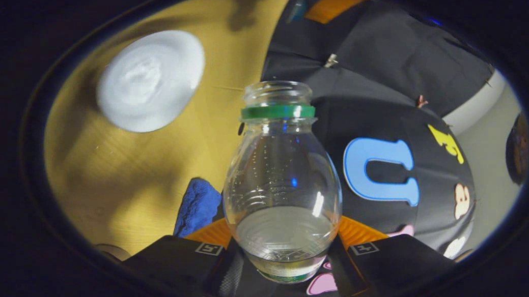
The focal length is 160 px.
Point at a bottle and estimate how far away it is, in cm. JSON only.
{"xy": [282, 188], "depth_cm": 7.1}
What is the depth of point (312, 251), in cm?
7.5
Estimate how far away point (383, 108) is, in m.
0.469
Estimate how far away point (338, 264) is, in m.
0.068
